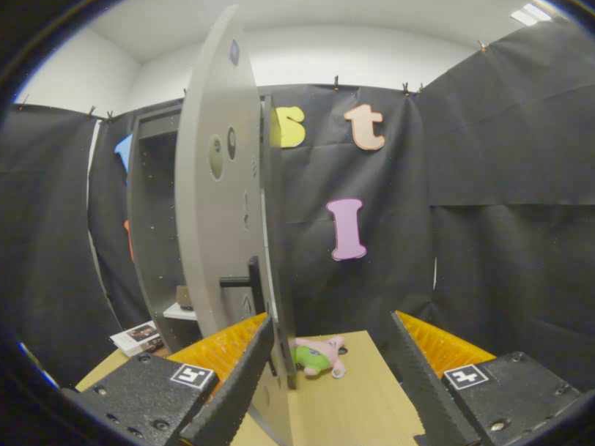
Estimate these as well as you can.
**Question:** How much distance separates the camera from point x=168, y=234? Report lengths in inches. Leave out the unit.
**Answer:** 26

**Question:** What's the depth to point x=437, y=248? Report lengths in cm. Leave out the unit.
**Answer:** 96

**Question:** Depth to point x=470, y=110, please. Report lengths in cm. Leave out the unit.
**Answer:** 61

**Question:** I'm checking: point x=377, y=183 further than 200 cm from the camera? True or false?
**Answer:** false

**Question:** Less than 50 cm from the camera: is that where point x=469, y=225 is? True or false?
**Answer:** false

